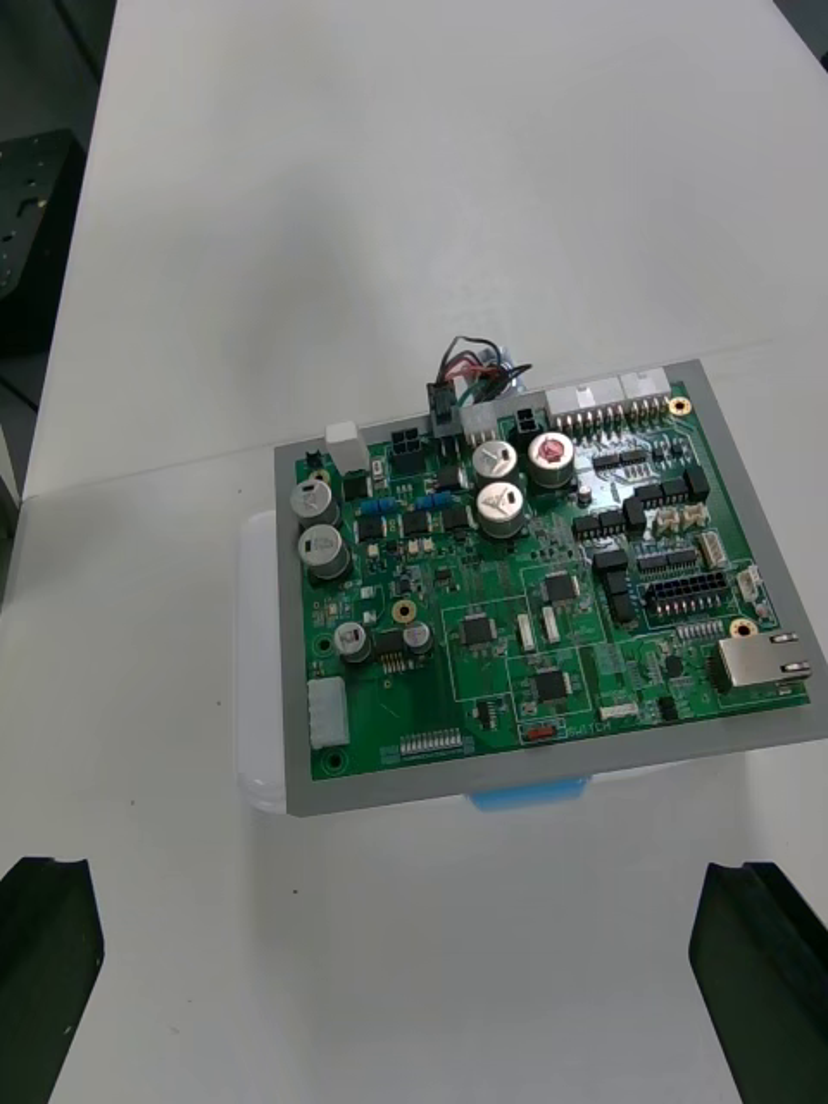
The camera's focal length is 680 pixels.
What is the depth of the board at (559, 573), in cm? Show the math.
Actual size ~ 17.2 cm
Edges: (304, 617), (746, 542)
Size in pixels = sqrt((746 - 304)**2 + (617 - 542)**2) = 448 px
Depth = focal length * actual size / size in pixels = 680 * 17.2 / 448 = 26.1 cm
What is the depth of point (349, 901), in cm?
35.6
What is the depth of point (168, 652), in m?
0.43
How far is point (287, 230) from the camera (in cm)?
61.6
